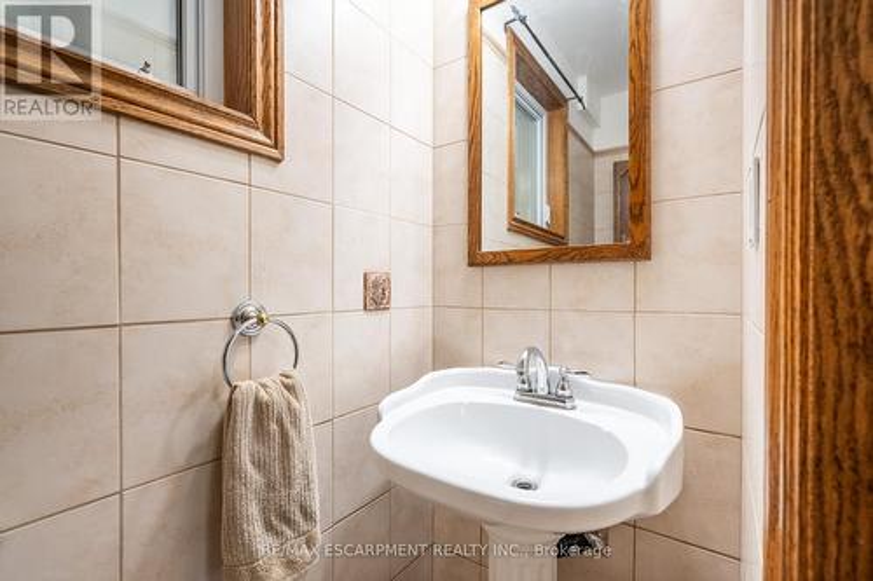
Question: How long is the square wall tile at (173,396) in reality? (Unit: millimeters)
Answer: 240 millimeters

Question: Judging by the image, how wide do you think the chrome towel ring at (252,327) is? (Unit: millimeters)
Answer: 141 millimeters

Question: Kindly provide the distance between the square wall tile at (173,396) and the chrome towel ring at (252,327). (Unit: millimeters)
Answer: 157 millimeters

